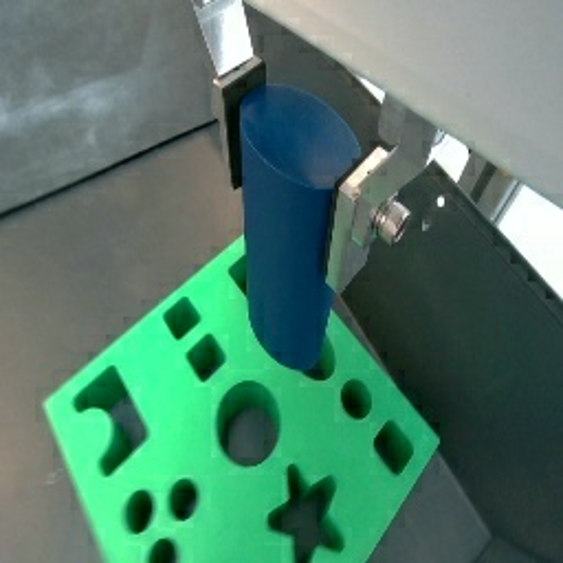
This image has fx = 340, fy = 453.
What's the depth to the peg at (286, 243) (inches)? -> approximately 5.5 in
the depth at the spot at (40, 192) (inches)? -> approximately 16.9 in
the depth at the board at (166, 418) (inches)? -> approximately 10.9 in
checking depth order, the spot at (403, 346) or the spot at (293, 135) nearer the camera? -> the spot at (293, 135)
